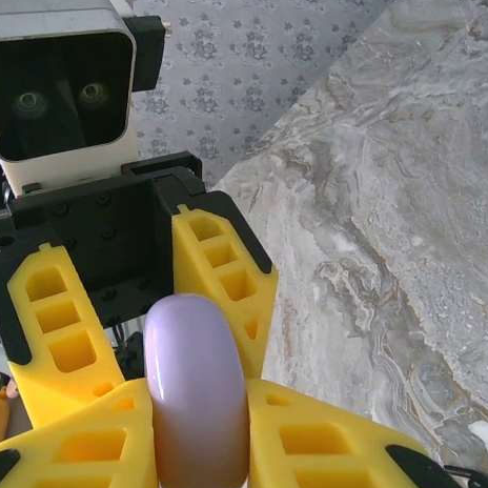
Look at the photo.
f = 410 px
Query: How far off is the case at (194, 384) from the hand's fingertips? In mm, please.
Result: 17
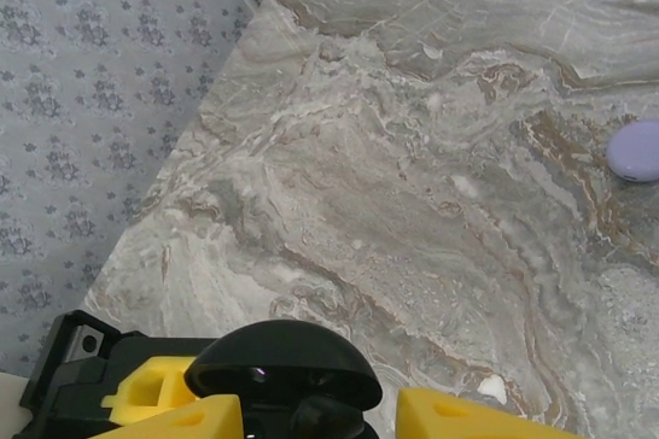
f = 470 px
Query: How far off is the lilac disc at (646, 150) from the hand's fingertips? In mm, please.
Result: 371
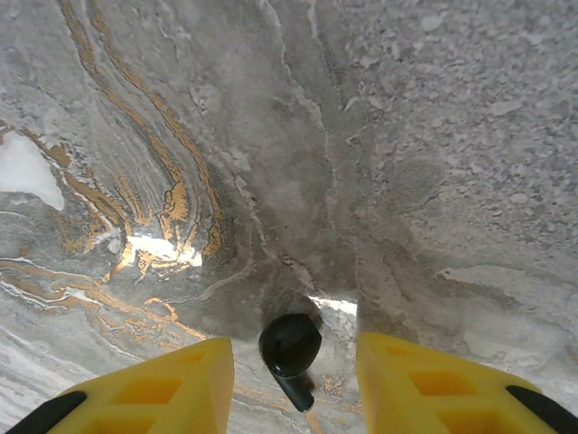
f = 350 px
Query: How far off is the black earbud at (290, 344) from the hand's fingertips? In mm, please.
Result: 4
